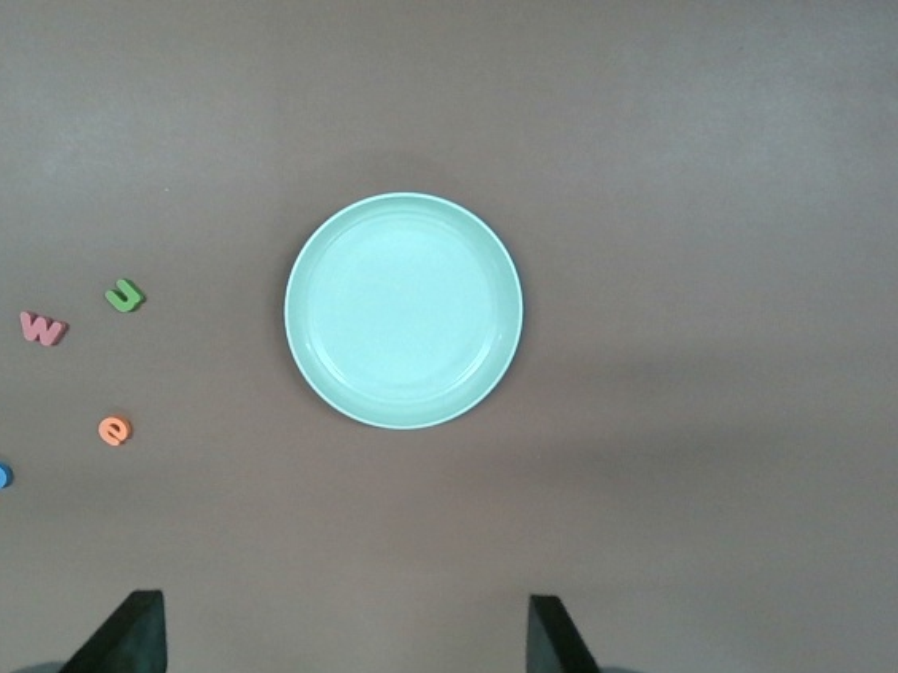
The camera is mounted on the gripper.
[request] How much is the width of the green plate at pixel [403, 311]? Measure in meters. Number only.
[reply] 0.200
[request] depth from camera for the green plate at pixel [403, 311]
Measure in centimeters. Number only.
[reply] 53.4
